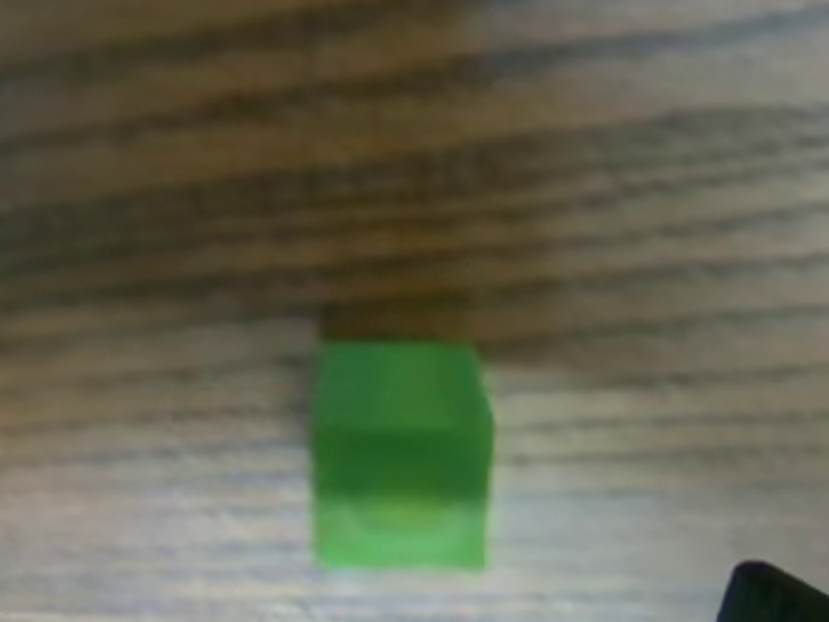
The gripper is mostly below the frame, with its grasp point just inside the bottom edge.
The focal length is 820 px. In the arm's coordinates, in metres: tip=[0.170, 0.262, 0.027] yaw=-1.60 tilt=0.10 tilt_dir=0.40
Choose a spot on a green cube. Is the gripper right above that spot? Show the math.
Green cube: at (400, 390)
Going straight down, the gripper lands at: (330, 519)
Offset right in the image ~ 0.009 m
Offset up in the image ~ 0.014 m
Image right, in the arm's axes = (cos(yaw), sin(yaw)) = (cos(-1.60), sin(-1.60)) = (-0.029, -1.000)
Image up, in the arm's axes = (-sin(yaw), cos(yaw)) = (1.000, -0.029)
Move = offset right * image right + offset up * image up = 0.009 * (-0.029, -1.000) + 0.014 * (1.000, -0.029) = (0.014, -0.009) m
Goal = tip + move = (0.170, 0.262) + (0.014, -0.009) = (0.184, 0.253) m
Length of the move = sqrt(0.014**2 + (-0.009)**2) = 0.017 m
Lined up (within 0.02 m)? 0.017 < 0.02, so yes
